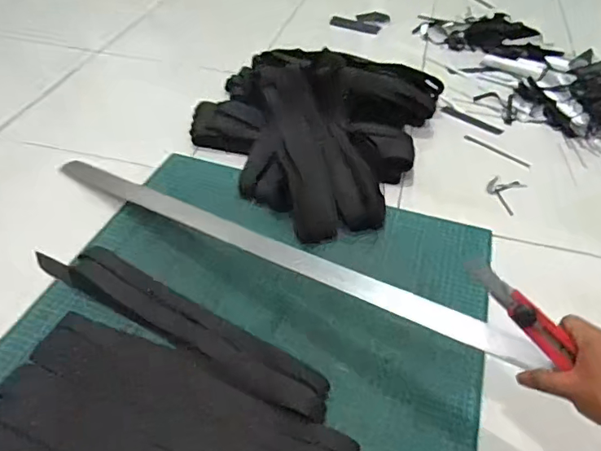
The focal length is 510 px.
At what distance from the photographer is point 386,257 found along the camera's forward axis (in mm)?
805

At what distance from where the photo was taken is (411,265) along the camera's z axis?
800 mm

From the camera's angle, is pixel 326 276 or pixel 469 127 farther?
pixel 469 127

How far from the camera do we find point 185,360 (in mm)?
644

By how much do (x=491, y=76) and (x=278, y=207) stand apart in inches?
27.80

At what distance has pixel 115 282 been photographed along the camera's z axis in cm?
72.7

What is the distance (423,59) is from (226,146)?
2.047ft

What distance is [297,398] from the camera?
2.003 ft

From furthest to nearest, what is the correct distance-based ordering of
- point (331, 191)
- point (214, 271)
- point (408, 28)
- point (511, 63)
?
point (408, 28), point (511, 63), point (331, 191), point (214, 271)

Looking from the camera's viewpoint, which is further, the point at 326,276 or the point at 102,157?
the point at 102,157

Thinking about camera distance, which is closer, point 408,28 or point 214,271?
point 214,271

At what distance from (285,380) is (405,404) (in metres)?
0.146

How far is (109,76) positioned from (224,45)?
0.321 meters

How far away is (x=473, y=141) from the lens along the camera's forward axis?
3.392 ft

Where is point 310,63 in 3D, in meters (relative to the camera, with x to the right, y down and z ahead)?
(0.020, -0.321, 1.008)

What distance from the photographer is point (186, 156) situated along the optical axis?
3.156ft

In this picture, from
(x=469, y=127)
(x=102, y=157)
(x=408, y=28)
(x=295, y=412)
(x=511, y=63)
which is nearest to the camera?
(x=295, y=412)

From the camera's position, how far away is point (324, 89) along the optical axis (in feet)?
3.113

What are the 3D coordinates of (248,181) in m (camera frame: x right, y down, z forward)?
(-0.090, -0.076, 0.891)

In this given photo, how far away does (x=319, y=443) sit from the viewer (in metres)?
0.576

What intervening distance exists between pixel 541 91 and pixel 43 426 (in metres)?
1.143

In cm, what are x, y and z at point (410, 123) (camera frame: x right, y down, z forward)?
(22.3, -20.8, 103.8)

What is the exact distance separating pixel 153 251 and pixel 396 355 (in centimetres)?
38.2
